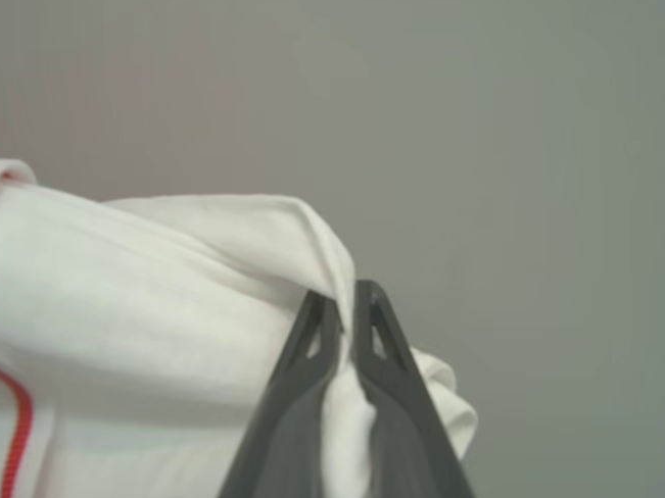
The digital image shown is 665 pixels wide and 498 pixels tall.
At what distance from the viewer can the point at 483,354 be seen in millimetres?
292

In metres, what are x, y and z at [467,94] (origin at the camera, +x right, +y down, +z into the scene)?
(0.059, -0.067, 0.217)

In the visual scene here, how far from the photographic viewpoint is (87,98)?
0.756 feet

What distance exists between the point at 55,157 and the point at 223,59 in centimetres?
10.2

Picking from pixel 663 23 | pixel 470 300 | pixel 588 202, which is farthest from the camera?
pixel 470 300

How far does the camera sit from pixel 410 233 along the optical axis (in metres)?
0.255

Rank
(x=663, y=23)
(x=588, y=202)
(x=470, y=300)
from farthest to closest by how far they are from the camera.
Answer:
(x=470, y=300), (x=588, y=202), (x=663, y=23)

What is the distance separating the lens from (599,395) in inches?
11.94

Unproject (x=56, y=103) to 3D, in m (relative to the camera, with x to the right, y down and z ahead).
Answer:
(-0.130, -0.069, 0.233)

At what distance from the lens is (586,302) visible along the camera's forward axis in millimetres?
269

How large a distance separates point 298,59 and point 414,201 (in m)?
0.086

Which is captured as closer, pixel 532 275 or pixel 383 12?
pixel 383 12

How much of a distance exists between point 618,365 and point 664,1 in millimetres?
195

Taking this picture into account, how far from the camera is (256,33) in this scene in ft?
0.691

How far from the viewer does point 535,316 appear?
276 millimetres

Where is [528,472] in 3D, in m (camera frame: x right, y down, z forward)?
(0.135, 0.154, 0.342)

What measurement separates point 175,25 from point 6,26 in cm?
7.7

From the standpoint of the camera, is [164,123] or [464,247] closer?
[164,123]

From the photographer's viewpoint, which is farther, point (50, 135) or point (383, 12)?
point (50, 135)

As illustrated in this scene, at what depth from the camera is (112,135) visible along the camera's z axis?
238 mm

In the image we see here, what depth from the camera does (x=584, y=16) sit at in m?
0.199

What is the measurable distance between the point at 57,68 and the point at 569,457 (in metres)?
0.376
